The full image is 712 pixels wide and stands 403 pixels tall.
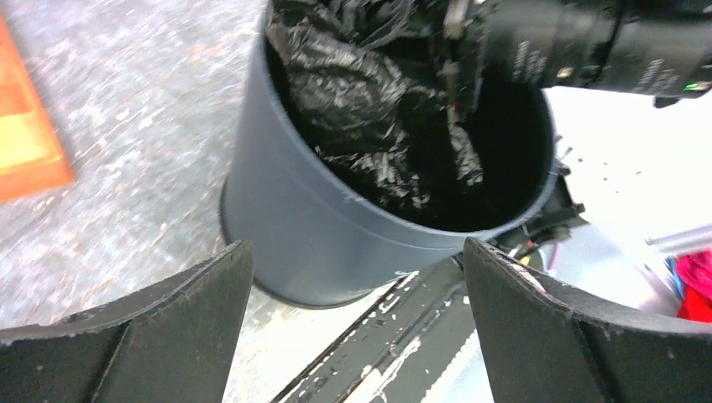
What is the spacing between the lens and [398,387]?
412mm

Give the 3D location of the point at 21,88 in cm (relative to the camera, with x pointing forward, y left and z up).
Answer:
(34.0, 32.2, 10.8)

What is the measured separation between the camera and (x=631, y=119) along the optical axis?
2.062 feet

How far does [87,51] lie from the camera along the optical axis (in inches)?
16.54

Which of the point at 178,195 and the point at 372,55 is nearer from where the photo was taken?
the point at 372,55

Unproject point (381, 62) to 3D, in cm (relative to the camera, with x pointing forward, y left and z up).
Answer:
(19.0, -1.0, 7.3)

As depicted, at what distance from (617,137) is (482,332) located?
70.5 cm

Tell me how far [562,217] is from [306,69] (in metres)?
0.362

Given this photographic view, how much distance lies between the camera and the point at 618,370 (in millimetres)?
60

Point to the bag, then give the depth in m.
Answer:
(361, 92), 0.193 m

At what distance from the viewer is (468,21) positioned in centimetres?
15.6

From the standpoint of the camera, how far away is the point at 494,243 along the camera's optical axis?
0.527 m

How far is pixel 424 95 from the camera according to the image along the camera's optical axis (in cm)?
20.0

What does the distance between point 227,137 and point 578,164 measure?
0.641 metres

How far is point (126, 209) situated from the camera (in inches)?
14.75

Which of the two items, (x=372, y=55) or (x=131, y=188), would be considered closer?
(x=372, y=55)

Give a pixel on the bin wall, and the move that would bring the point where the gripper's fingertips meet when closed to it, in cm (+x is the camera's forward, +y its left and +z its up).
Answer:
[327,243], offset (8.9, 2.0, -0.9)

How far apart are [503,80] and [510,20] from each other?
31 mm

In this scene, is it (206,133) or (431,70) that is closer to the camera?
(431,70)
